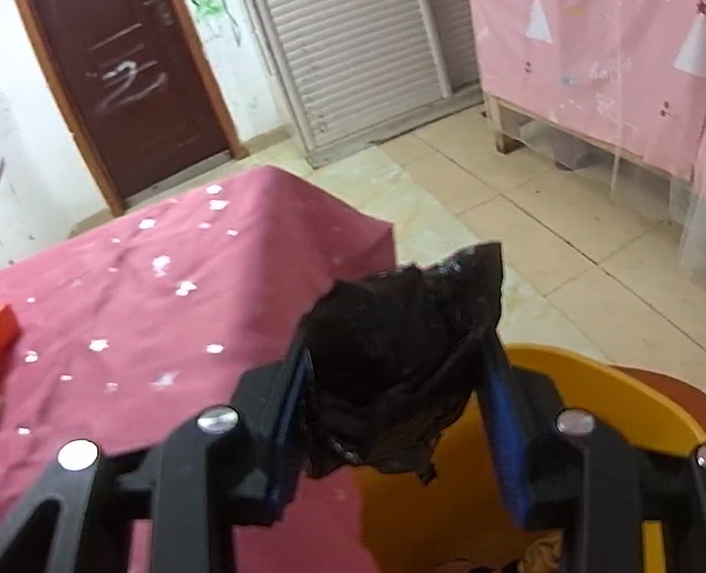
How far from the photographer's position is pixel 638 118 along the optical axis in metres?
0.98

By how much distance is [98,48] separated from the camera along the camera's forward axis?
2096 mm

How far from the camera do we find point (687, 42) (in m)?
0.74

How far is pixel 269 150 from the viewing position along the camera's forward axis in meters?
2.54

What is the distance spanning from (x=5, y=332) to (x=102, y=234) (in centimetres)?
13.1

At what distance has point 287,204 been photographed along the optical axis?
347mm

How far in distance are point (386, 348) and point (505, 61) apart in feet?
5.19

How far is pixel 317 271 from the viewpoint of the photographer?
1.158ft

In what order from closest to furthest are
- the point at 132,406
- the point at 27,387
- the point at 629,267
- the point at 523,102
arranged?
1. the point at 132,406
2. the point at 27,387
3. the point at 629,267
4. the point at 523,102

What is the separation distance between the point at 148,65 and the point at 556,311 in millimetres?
2359

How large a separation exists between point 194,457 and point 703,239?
119.3 centimetres

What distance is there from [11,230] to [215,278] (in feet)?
7.28

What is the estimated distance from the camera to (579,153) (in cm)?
141.3

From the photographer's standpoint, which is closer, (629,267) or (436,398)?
(436,398)

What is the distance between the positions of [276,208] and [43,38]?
2.60 metres

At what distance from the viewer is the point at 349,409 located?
0.11m

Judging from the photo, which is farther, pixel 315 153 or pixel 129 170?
pixel 129 170

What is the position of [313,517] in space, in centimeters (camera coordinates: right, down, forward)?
(-1.8, 9.6, 18.0)

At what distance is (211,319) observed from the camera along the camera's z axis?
9.36 inches

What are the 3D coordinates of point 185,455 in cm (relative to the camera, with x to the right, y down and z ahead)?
(-2.9, 2.9, 7.4)

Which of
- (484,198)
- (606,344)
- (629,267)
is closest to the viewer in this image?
(606,344)

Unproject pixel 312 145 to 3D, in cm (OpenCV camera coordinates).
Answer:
(-19.1, -64.5, 211.8)
